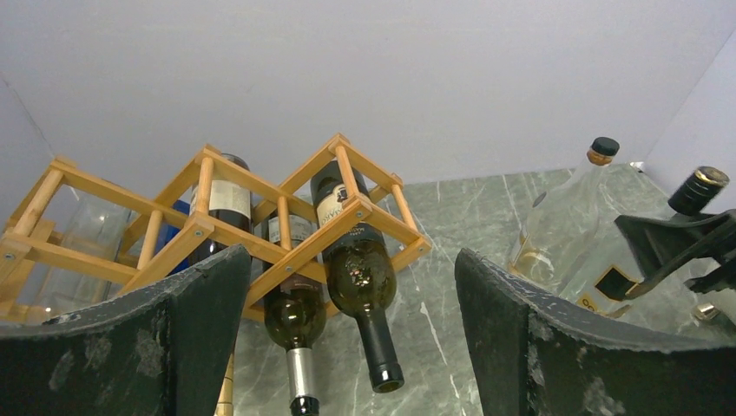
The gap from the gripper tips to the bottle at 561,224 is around 0.449 m.
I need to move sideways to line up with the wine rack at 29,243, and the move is 0.290 m to the left.
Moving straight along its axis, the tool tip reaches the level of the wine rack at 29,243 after 0.098 m.
